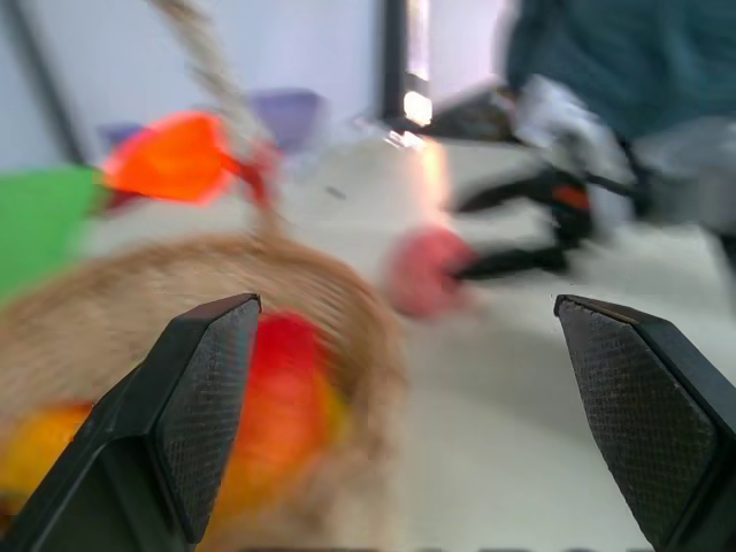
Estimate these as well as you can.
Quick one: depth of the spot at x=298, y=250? 263 mm
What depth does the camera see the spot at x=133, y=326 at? 278 mm
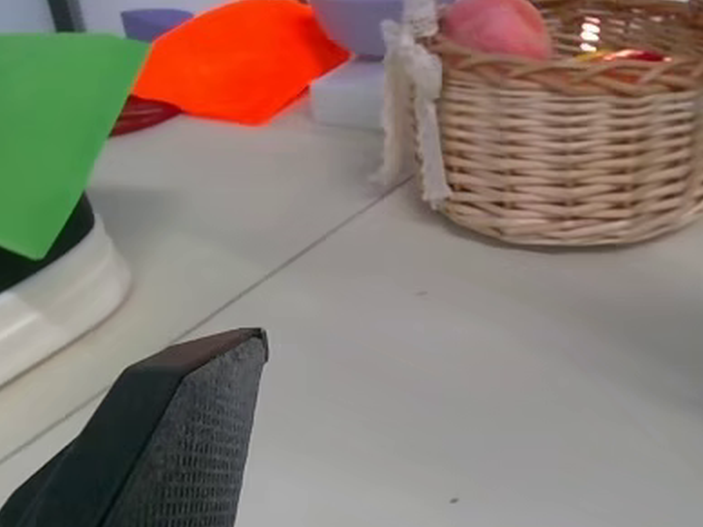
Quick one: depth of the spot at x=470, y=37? 414 mm
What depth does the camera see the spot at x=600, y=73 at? 338 mm
